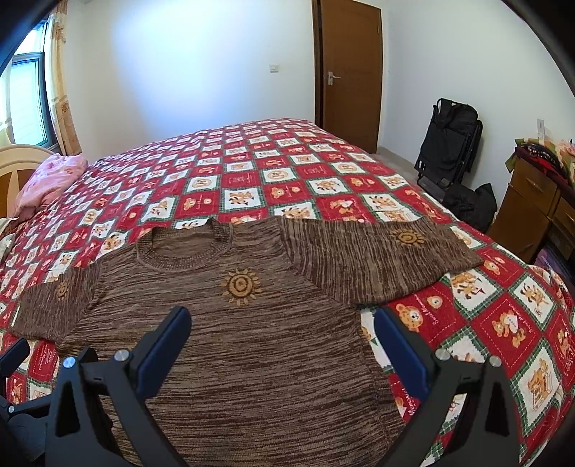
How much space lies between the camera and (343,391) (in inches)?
5.54

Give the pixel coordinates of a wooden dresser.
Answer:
(536, 201)

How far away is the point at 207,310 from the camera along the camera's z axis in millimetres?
198

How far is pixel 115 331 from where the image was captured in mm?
168

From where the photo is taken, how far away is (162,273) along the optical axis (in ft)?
0.757

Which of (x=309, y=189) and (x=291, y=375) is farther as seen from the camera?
(x=309, y=189)

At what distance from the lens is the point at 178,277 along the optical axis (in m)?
0.226

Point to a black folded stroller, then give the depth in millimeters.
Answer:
[449, 144], 1228 millimeters

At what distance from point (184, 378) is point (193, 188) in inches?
13.89

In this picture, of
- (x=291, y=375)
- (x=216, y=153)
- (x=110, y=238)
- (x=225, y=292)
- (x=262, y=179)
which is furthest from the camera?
(x=216, y=153)

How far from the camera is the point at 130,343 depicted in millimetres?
162

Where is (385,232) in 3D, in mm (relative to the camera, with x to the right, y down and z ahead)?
(135, -25, 280)

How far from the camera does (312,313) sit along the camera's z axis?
0.197 meters

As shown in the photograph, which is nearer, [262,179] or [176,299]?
[176,299]

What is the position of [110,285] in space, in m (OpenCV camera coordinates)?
(-0.213, 0.043, 0.215)

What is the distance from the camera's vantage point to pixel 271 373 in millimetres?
154

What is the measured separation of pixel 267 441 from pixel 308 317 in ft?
0.370

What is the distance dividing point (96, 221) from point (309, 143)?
0.562 meters

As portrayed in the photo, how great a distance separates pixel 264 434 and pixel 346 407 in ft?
0.203
